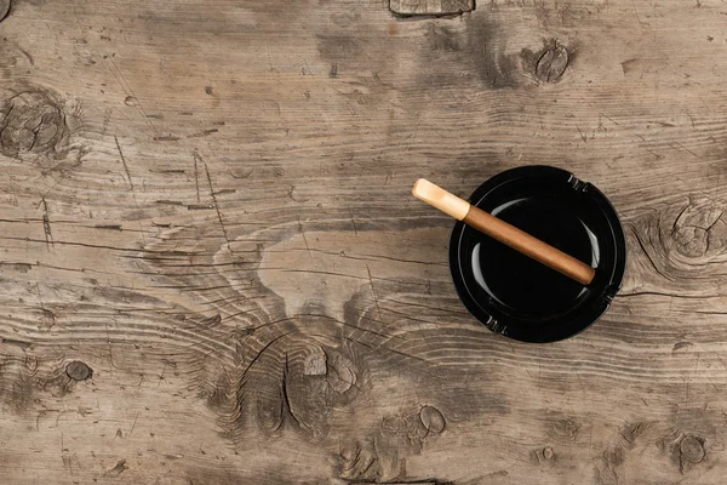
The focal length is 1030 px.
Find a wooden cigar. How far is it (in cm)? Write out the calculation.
Location: (502, 232)
Edges: (414, 186), (591, 278)
Span in pixels = √((591 − 414)² + (278 − 186)²) = 199 px
Real span ≈ 10.9 cm
Distance = focal length × real span ÷ span in pixels = 1030 × 10.9 ÷ 199 = 56.4 cm
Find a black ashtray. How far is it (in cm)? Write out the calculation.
Location: (528, 279)
Edges: (496, 332), (580, 181)
Span in pixels = √((580 − 496)² + (332 − 181)²) = 173 px
Real span ≈ 10.1 cm
Distance = focal length × real span ÷ span in pixels = 1030 × 10.1 ÷ 173 = 60.1 cm
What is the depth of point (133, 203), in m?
0.622
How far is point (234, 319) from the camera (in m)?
0.623
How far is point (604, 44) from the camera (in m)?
0.611
